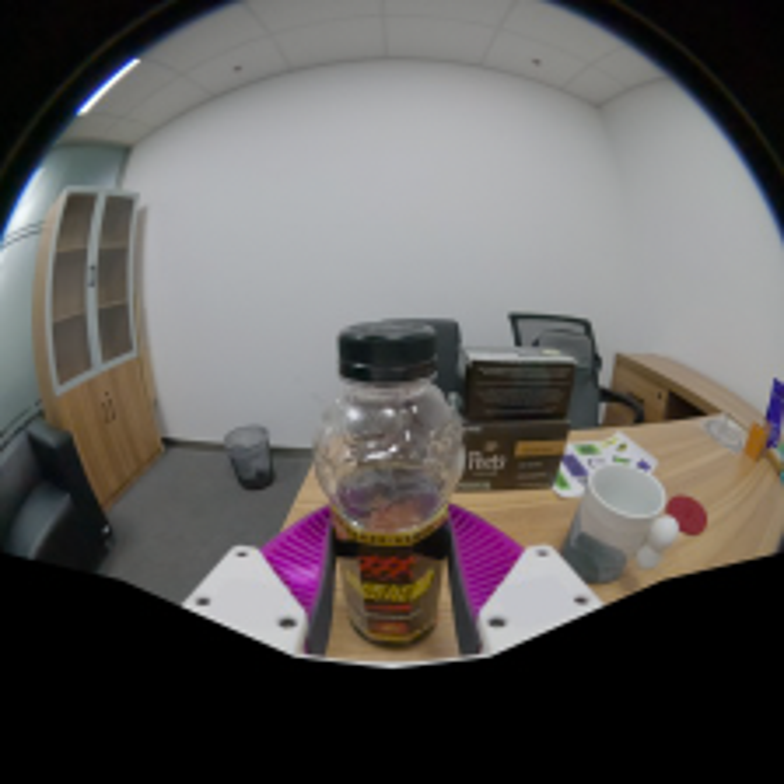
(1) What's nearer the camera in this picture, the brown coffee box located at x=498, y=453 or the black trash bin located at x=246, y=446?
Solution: The brown coffee box.
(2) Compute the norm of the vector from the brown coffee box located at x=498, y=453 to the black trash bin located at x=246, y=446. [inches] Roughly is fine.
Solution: 56 in.
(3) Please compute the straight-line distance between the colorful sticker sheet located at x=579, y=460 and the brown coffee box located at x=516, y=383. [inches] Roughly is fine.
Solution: 8 in.
